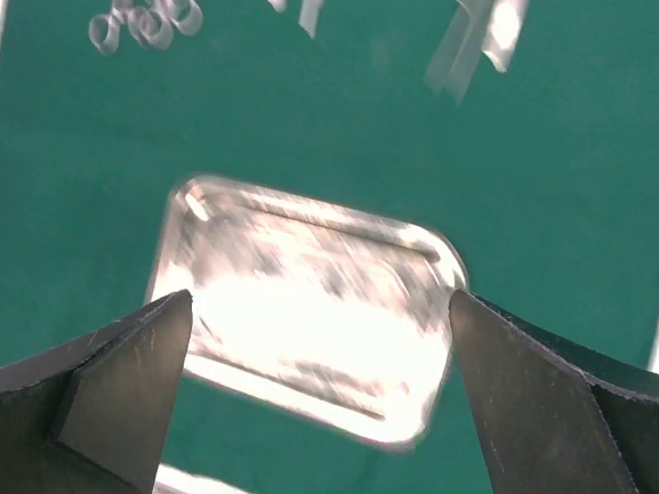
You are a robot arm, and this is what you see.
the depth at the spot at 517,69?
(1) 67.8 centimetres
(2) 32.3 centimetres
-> 2
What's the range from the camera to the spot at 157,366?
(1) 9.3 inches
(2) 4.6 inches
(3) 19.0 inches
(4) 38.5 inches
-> 2
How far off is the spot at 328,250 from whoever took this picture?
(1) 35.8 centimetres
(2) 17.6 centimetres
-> 1
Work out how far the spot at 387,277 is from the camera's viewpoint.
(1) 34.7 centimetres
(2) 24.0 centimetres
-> 1
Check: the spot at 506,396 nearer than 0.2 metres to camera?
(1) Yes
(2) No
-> 1
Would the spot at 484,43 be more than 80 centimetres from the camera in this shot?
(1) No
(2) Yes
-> 1
